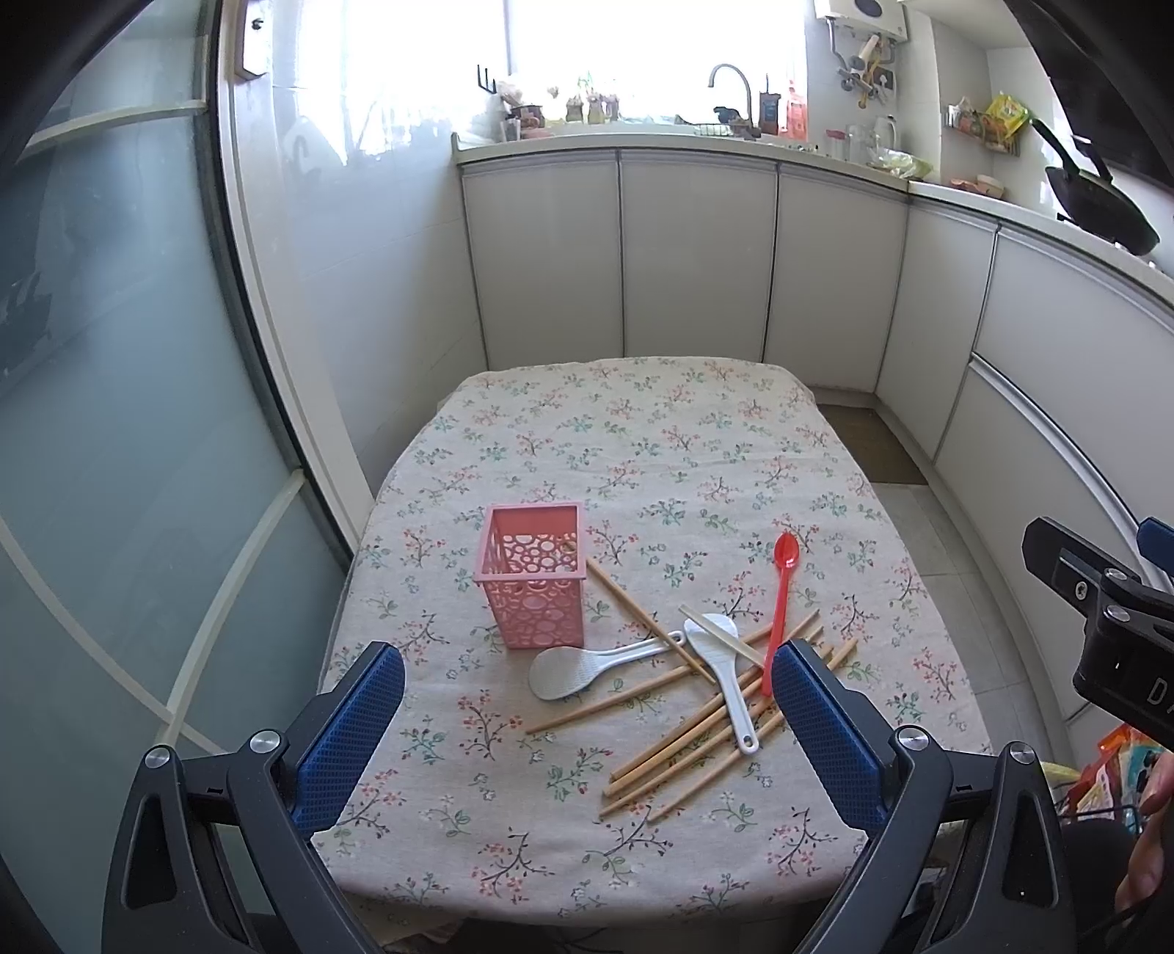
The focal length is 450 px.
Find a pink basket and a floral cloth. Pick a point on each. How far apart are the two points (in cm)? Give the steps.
Pink basket: at (536, 597), depth ~ 32.5 cm
Floral cloth: at (690, 461), depth ~ 56.5 cm
Offset across the image ~ 21.1 cm
Depth offset = 56.5 - 32.5 = 24.0 cm
Distance = sqrt(offset across the image**2 + depth offset**2) = sqrt(21.1**2 + 24.0**2) = 32.0 cm
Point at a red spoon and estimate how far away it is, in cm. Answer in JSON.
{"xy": [784, 548], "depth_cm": 43.4}
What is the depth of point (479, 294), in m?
1.132
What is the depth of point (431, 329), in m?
0.892
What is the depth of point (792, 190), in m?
0.849
